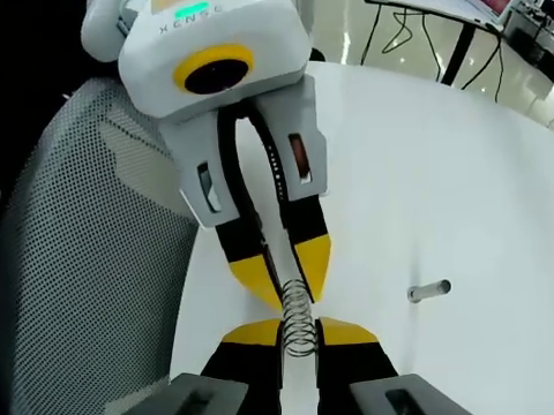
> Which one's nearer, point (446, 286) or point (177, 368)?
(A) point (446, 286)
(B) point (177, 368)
A
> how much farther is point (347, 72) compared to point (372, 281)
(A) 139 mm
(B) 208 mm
A
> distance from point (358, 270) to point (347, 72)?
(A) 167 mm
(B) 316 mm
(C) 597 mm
B
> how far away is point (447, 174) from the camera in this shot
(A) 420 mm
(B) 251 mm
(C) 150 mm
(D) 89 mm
B
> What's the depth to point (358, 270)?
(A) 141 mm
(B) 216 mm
B
